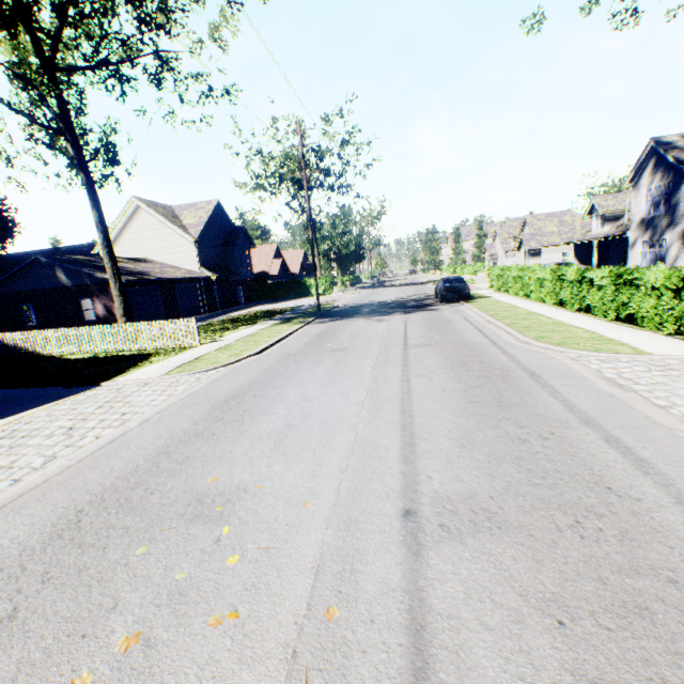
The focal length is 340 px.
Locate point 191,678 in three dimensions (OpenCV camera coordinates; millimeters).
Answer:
(-1006, 2252, 2291)

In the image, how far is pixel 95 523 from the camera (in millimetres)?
3955

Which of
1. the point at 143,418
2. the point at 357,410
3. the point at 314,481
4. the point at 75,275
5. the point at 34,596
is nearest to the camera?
the point at 34,596

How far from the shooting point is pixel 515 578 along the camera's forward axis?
277 centimetres

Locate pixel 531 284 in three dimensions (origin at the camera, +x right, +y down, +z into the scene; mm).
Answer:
(10634, -3205, 19172)

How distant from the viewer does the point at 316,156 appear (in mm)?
36312

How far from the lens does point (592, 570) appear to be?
2.78 metres

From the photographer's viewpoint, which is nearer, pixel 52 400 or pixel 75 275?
pixel 52 400

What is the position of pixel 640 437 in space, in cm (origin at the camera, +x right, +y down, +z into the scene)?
(401, 128, 459)

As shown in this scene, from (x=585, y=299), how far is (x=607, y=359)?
6.77 meters

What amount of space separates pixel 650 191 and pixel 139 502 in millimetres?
33429

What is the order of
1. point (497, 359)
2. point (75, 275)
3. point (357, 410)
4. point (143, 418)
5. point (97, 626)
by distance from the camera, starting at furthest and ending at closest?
point (75, 275) > point (497, 359) > point (143, 418) > point (357, 410) > point (97, 626)

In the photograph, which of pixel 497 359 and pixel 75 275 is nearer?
pixel 497 359

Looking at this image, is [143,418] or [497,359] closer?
[143,418]

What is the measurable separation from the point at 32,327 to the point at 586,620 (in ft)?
108

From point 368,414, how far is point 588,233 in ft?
120

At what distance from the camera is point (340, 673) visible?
7.33 ft

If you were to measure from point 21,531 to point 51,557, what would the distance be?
2.74 feet

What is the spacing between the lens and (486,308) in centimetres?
1752

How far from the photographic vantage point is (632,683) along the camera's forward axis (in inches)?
80.0

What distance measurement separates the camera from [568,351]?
874 centimetres

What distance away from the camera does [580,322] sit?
39.2 ft

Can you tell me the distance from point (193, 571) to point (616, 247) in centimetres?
3794
